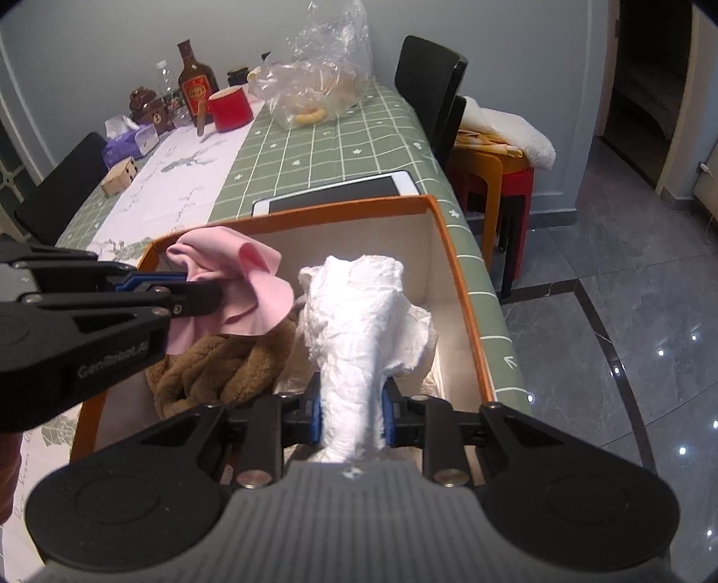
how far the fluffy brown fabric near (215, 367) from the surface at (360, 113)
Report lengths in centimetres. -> It comes to 57.9 centimetres.
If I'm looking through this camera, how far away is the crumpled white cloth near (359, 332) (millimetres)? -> Roughly 122 millimetres from the viewpoint.
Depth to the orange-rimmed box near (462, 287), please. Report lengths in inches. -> Roughly 6.0 inches from the viewpoint.
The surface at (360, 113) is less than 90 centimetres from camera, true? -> yes
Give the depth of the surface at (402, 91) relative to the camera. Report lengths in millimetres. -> Its depth is about 668 millimetres.
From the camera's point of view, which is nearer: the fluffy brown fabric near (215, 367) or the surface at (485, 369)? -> The surface at (485, 369), I think.
